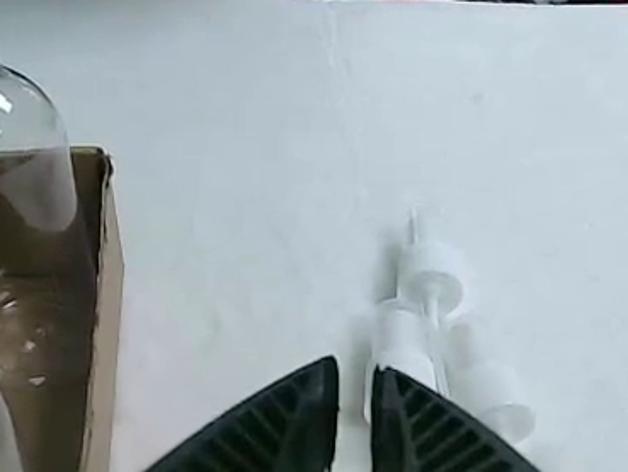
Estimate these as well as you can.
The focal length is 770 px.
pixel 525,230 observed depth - 32 cm.
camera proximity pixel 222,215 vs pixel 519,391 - Pixel 519,391.
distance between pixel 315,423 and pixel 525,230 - 22 cm.
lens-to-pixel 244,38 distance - 43 cm.
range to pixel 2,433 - 15 cm.
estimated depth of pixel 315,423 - 13 cm.
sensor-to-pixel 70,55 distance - 40 cm.
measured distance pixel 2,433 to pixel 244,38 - 31 cm.
